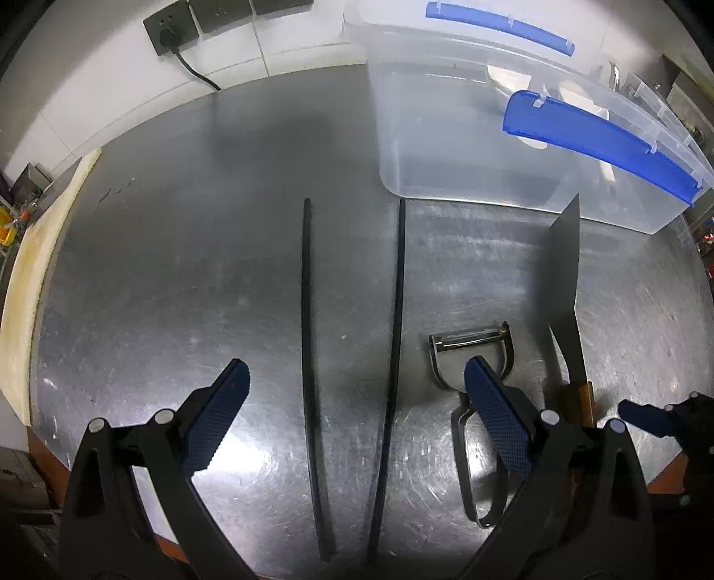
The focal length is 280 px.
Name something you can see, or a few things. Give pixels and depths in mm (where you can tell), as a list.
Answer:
- pale board (26,277)
- steel table (178,246): 242 mm
- knife blade (567,267): 185 mm
- clear box (469,133)
- black cable (171,35)
- metal peeler (470,339): 191 mm

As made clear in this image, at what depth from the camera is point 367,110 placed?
0.295 metres

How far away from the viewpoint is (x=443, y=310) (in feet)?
0.654

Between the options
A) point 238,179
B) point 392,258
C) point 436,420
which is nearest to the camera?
point 436,420

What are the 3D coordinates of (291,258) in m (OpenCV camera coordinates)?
(-0.056, -0.027, 0.224)

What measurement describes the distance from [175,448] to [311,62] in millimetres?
529

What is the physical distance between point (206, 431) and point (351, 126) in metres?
0.322

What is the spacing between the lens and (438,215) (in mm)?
228

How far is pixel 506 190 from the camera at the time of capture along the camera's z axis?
209 mm

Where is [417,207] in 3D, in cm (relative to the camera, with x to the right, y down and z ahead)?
(5.1, -7.4, 23.3)

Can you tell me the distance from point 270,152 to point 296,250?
14.3 cm

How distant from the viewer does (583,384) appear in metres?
0.152

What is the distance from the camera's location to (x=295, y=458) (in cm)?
16.8

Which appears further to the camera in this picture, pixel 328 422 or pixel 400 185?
pixel 400 185

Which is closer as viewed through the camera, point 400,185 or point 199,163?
point 400,185

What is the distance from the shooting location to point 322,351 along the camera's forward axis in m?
0.195

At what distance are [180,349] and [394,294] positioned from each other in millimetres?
189

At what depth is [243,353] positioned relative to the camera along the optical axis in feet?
0.651
